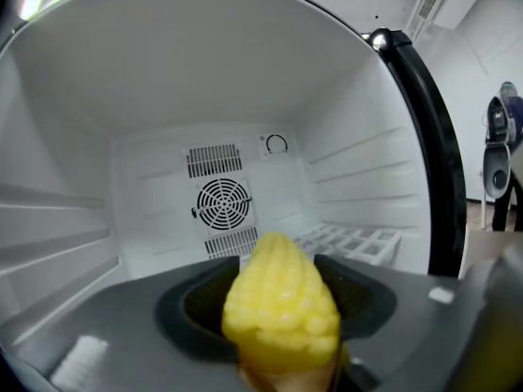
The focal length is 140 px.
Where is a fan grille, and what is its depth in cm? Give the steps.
Position in the image: (222, 203)
Edge pixels: (211, 228), (234, 181)
Size in the image = √((234 − 211)² + (228 − 181)²) = 52 px
Real size ≈ 8.7 cm
Depth = focal length × real size ÷ size in the image = 140 × 8.7 ÷ 52 = 23.4 cm
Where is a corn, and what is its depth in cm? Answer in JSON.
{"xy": [279, 309], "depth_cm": 6.7}
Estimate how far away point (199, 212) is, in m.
0.20
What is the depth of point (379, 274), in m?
0.06
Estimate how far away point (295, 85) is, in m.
0.18
